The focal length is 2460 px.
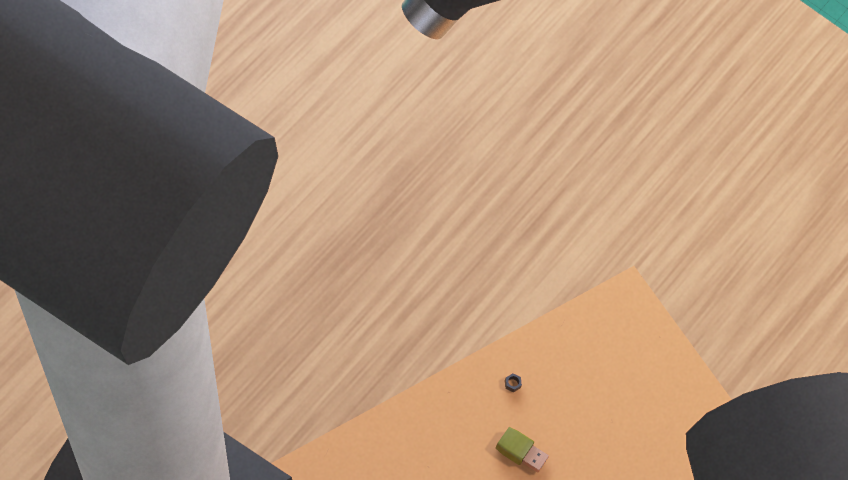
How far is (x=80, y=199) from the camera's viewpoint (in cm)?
83.7

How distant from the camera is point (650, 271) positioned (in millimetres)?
1583

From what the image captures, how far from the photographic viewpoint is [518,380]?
153.1cm

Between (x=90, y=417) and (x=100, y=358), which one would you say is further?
(x=90, y=417)

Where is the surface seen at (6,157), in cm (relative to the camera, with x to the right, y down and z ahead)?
(-14.3, -2.8, 84.2)

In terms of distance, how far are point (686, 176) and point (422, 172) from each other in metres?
0.175

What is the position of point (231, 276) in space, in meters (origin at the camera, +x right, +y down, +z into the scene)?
(-0.121, 0.023, 1.545)

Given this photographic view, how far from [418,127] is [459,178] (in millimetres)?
45

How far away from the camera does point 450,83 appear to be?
1.630m

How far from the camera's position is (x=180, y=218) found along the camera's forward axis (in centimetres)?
83.2

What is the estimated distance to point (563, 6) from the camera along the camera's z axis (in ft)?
5.478

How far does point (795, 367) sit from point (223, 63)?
0.420 meters

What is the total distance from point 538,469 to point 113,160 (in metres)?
0.707

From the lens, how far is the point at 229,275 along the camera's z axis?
1.545 metres

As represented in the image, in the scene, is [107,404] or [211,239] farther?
[107,404]

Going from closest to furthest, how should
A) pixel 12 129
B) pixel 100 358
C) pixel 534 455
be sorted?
pixel 12 129 → pixel 100 358 → pixel 534 455

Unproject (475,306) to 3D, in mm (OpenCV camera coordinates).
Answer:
(33, 42, 1556)

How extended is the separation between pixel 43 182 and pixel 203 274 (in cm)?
8.4

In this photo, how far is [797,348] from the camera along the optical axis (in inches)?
61.84

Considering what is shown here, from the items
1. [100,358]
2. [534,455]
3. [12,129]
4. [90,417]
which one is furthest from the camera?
[534,455]

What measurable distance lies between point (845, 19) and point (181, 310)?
5.728 ft

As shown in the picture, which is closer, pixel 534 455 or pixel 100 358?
pixel 100 358

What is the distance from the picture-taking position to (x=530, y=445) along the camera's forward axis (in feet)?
4.938
